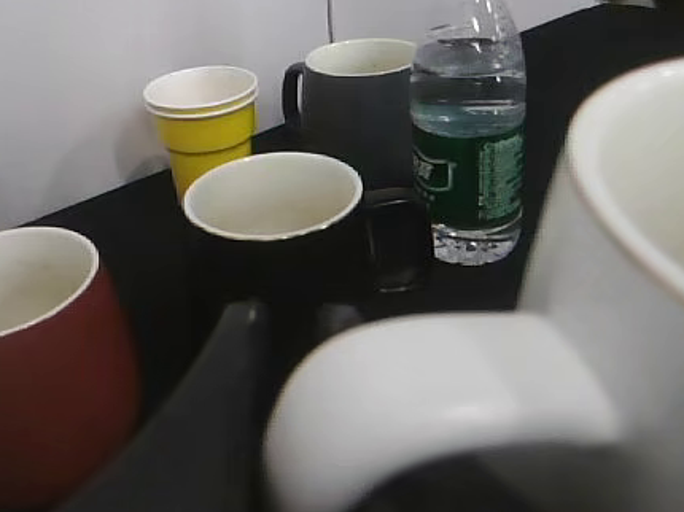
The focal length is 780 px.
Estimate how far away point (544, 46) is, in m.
0.712
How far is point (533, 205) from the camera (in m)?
0.459
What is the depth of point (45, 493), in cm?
28.9
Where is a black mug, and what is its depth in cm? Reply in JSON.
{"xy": [291, 234], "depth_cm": 31.3}
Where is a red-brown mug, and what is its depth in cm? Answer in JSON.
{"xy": [15, 399], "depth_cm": 27.6}
